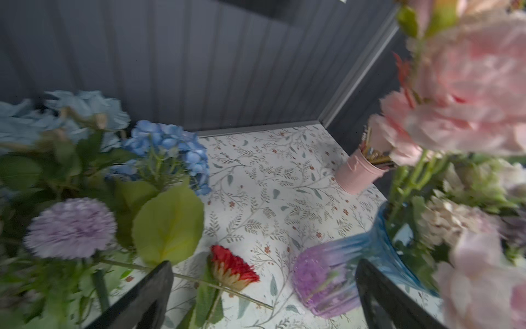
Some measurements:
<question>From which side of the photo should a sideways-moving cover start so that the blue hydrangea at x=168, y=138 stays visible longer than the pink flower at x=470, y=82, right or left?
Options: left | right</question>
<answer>right</answer>
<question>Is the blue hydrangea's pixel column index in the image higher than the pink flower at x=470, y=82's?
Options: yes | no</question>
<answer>no</answer>
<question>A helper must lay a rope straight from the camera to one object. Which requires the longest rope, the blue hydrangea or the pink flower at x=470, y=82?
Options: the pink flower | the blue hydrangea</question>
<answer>the blue hydrangea</answer>
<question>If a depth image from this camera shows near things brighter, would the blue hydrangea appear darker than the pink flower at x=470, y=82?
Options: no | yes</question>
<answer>yes</answer>
